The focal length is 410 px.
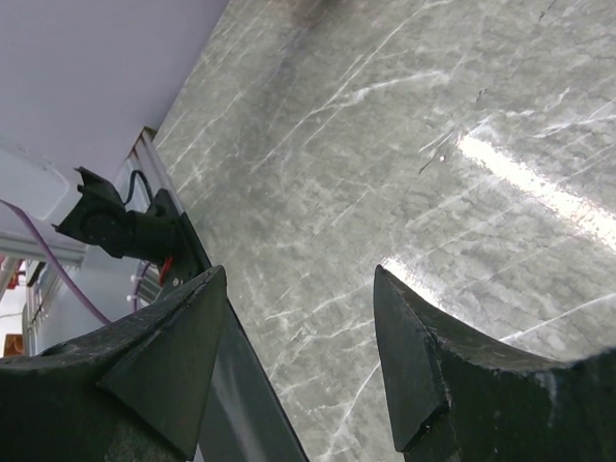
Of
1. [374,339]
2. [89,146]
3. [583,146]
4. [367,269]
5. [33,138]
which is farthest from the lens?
[89,146]

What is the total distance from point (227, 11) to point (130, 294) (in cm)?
47.0

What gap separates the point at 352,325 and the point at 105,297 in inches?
20.74

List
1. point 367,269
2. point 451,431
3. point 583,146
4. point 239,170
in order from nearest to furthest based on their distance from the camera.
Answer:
point 451,431 → point 583,146 → point 367,269 → point 239,170

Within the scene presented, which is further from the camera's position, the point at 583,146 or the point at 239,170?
the point at 239,170

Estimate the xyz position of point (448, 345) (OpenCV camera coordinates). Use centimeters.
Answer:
(2.7, 2.2, 7.8)

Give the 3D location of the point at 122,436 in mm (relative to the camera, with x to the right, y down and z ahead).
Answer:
(-32, 36, 71)

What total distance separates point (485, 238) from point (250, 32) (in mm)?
465

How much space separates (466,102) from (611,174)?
0.117 metres

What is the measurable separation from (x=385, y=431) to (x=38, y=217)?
1.353 feet

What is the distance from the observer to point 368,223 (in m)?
0.351

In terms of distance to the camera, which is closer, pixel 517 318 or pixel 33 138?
pixel 517 318

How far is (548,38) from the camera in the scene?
28.0 centimetres

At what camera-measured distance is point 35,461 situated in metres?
0.054

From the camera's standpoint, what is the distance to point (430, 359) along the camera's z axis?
7.4 cm

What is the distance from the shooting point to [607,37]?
254mm

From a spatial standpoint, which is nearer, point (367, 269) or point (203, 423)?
point (367, 269)

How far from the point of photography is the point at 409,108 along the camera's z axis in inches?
13.77

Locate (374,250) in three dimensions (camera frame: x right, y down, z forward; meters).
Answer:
(0.055, 0.016, 0.340)

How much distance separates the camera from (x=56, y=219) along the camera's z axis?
45.0 cm

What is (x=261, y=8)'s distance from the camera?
57.1 cm

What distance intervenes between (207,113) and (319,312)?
380 mm

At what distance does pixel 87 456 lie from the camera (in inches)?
2.55
